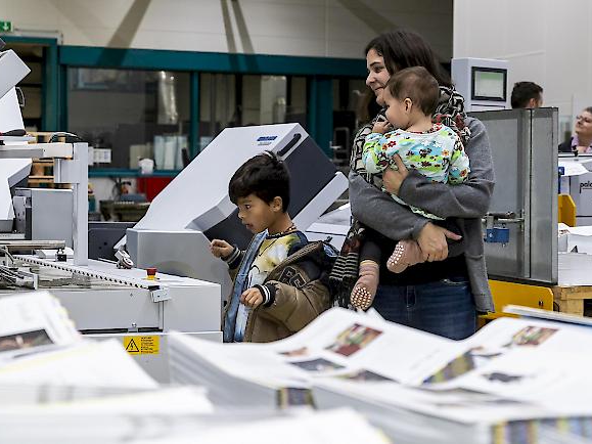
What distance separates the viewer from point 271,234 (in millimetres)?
4339

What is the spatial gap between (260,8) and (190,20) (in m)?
0.99

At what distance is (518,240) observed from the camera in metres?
5.70

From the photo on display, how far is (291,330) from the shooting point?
155 inches

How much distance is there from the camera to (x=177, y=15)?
1768 cm

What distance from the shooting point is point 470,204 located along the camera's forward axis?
11.3 ft

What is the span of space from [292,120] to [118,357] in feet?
57.2

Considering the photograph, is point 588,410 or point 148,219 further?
point 148,219

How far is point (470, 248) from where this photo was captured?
343 centimetres

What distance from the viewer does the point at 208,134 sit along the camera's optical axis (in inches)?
710

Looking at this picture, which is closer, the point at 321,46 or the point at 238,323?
the point at 238,323

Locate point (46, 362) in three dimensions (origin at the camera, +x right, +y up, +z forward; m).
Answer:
(-0.23, -0.13, 1.41)

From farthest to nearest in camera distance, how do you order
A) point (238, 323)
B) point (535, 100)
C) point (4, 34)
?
point (4, 34)
point (535, 100)
point (238, 323)

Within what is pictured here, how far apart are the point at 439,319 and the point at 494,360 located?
1.84m

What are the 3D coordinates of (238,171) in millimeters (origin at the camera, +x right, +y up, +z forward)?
(-170, 150, 4497)

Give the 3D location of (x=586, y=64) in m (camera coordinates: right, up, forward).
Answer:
(2.51, 1.36, 13.08)

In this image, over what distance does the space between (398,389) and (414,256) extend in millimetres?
2015

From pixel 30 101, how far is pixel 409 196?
1434 cm

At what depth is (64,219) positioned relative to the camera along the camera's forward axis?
4940 millimetres

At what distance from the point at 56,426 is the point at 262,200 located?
3.34m

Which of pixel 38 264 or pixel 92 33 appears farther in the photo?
pixel 92 33

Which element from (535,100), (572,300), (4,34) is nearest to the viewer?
(572,300)

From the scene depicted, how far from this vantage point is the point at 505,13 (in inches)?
574
